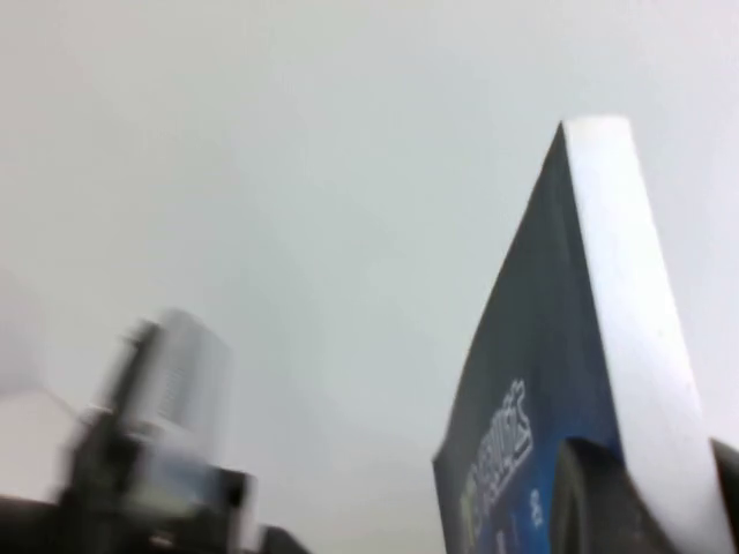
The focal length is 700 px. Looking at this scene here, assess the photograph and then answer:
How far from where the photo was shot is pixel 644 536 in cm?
8.2

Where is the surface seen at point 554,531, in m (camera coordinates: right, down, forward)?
(0.032, 0.041, 0.116)

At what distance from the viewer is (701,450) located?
10.5 centimetres

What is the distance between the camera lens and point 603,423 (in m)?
0.11

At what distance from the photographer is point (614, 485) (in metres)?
0.09

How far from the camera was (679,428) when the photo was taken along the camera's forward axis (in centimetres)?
10.6

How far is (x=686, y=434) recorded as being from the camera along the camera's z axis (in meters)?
0.10

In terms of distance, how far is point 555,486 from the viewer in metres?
0.12

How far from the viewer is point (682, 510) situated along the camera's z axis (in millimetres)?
101

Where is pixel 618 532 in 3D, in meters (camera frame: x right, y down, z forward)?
(0.030, 0.029, 0.083)

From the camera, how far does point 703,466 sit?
0.340 ft
